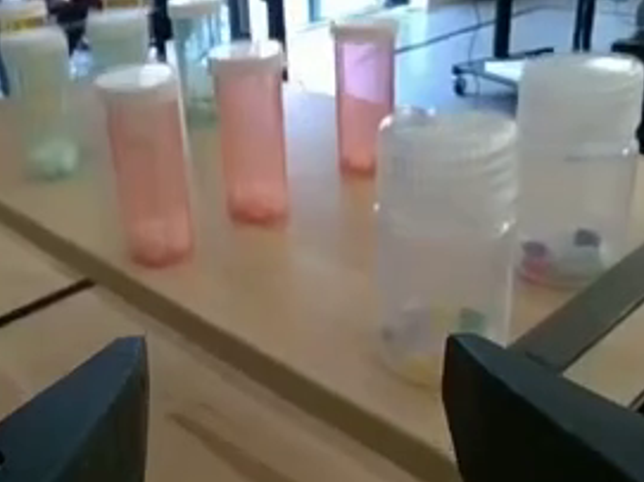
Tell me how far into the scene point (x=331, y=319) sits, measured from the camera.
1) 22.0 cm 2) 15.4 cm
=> 1
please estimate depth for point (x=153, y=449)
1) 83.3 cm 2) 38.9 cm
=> 2
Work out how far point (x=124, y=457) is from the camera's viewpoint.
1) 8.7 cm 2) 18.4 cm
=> 1
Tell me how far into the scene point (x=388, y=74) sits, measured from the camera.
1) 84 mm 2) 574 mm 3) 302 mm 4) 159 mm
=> 3
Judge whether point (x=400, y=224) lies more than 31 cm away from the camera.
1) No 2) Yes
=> 1
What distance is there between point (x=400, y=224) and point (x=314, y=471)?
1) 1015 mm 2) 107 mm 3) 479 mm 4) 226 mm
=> 4
